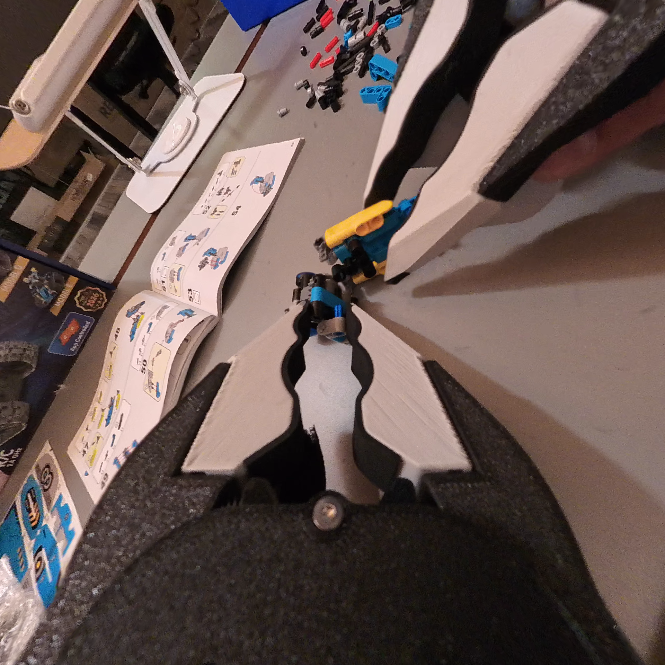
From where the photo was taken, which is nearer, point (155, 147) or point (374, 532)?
point (374, 532)

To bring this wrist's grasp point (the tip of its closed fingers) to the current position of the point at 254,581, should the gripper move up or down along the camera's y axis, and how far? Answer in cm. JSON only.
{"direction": "down", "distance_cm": 5.3}

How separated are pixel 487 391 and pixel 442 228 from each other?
7.5cm

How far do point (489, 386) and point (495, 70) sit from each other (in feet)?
0.37

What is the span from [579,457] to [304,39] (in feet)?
1.52

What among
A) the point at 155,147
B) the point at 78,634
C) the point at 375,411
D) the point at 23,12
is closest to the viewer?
the point at 78,634

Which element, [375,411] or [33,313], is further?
[33,313]

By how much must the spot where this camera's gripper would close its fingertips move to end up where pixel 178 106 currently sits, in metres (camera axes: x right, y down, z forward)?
(-0.259, -0.367, 0.317)

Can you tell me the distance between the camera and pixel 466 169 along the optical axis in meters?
0.09

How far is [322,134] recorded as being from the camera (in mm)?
250

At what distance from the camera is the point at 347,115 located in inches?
9.48

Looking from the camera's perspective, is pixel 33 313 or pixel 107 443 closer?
pixel 107 443

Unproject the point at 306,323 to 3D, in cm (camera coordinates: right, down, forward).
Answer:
(-1.1, -0.4, 12.3)

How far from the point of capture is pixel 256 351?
0.324ft

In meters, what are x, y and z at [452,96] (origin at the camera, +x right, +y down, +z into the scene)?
(0.049, -0.096, 0.114)

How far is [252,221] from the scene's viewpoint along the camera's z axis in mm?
249

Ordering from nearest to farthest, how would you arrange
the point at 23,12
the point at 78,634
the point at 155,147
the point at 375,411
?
1. the point at 78,634
2. the point at 375,411
3. the point at 23,12
4. the point at 155,147

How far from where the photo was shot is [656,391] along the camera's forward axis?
10.1 cm

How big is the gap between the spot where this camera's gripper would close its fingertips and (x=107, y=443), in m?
0.25

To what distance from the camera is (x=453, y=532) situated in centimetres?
4.9

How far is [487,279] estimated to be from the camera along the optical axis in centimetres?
14.2

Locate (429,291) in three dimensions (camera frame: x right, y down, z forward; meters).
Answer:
(0.054, -0.023, 0.155)

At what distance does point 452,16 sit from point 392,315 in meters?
0.12

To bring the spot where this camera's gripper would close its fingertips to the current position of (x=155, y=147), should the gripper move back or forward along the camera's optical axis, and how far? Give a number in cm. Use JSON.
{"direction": "forward", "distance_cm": 29.7}

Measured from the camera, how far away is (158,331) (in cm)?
23.8

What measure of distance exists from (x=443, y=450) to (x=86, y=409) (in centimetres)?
37.6

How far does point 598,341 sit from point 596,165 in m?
0.09
